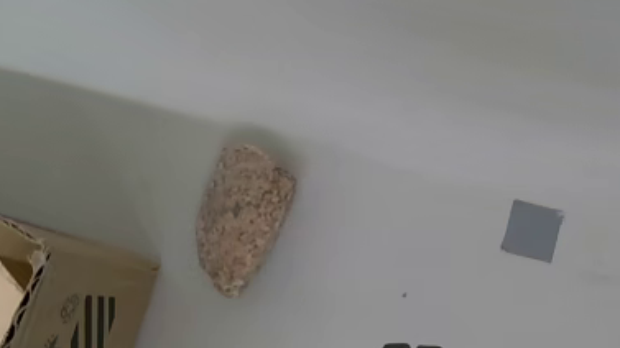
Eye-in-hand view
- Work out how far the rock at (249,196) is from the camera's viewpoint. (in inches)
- It's 11.7 in away.
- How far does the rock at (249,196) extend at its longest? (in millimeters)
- About 64 mm.
